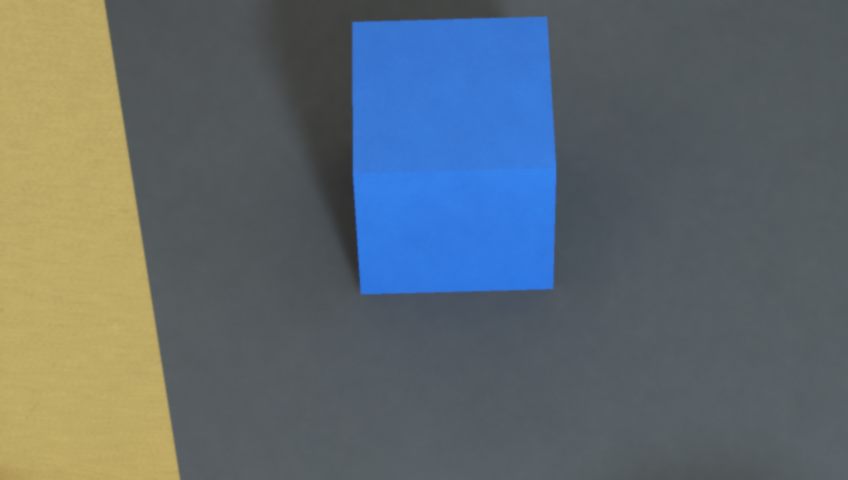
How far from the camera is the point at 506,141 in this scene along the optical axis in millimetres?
616

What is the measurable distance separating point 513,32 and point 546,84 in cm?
1.7

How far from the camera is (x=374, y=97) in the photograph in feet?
2.048

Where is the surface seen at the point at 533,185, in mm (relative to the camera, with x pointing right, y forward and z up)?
(24, 616, 12)

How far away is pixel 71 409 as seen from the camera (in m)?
1.749

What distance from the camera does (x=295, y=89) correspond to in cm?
68.4

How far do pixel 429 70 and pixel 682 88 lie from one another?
0.081 m

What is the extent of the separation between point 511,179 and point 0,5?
1386mm

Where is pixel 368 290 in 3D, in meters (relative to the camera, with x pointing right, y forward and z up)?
(-0.013, 0.645, -0.012)

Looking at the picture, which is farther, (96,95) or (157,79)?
(96,95)

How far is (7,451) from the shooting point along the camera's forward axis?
1731 millimetres

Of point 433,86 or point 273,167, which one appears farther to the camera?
point 273,167

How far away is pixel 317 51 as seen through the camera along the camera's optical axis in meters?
0.691

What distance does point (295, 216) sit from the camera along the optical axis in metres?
0.660

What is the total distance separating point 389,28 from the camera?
63.7 cm

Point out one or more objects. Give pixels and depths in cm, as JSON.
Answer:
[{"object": "cube", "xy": [453, 155], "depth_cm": 61.4}]

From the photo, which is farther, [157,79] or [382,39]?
[157,79]
